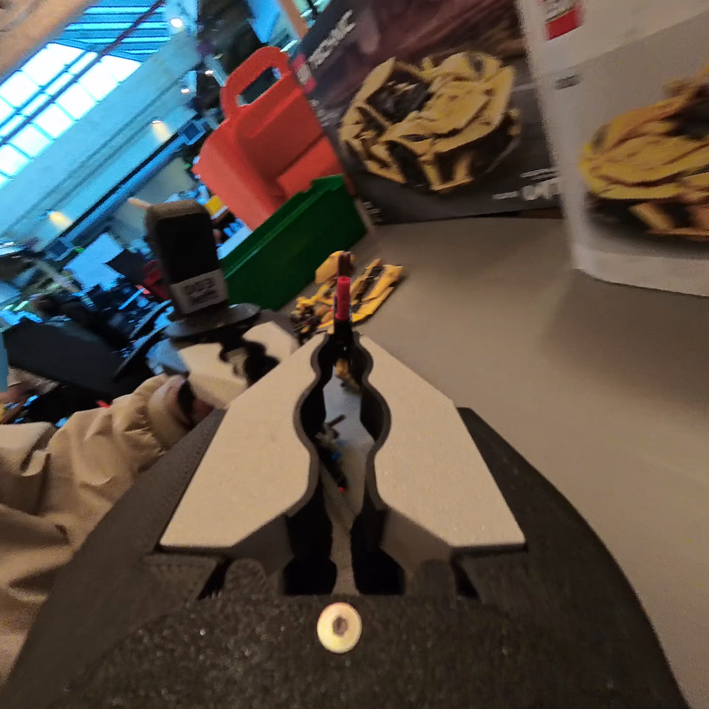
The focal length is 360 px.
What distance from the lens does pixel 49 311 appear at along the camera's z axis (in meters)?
3.459

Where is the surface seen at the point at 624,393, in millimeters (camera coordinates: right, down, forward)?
(151, 23, 207)

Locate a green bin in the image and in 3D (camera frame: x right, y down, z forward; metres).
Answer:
(297, 242), at (-0.095, -0.184, 0.620)

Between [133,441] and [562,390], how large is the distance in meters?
0.376

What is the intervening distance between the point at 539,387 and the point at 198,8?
23.424 ft

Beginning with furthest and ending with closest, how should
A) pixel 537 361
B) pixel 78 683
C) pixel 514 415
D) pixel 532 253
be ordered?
1. pixel 532 253
2. pixel 537 361
3. pixel 514 415
4. pixel 78 683

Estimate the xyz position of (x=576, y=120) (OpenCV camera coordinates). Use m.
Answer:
(0.127, -0.133, 0.221)

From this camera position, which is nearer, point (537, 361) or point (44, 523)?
point (537, 361)

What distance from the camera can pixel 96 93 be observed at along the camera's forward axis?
5.066 metres

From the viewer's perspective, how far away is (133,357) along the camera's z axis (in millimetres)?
1134

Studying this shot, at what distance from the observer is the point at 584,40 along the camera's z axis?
19.4 cm

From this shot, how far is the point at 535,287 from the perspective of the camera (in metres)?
0.311

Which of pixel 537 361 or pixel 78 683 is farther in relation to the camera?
pixel 537 361

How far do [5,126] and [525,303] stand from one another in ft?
22.608

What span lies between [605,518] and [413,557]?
153 mm

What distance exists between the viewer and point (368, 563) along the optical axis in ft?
0.716

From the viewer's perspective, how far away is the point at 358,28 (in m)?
0.405

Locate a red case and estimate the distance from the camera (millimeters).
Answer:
[269, 143], 746 millimeters

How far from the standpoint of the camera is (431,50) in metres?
0.358

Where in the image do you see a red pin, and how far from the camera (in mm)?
[341, 299], 136 mm
